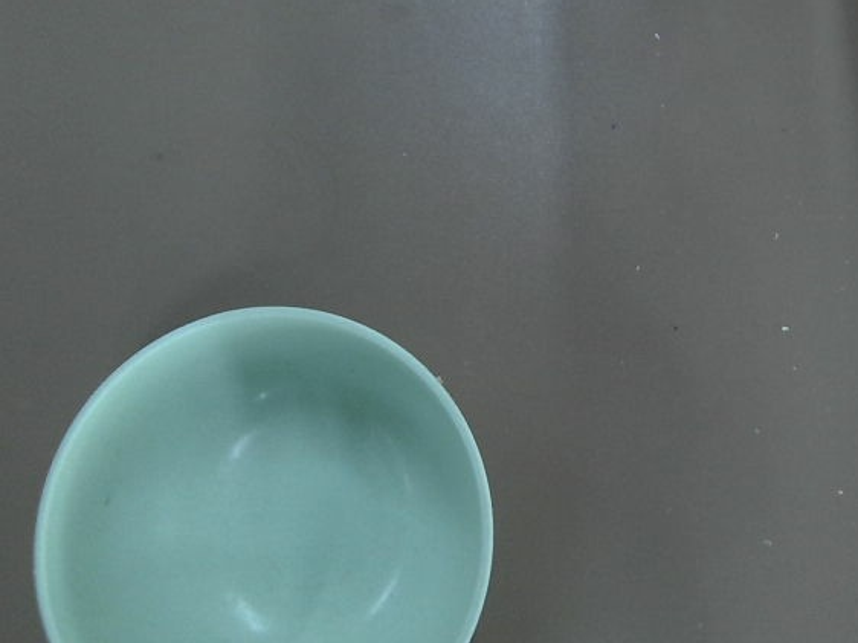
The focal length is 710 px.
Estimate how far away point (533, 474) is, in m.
0.265
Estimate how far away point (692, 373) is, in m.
0.272
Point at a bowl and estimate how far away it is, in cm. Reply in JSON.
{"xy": [266, 497], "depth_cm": 25.5}
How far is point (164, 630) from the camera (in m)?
0.229
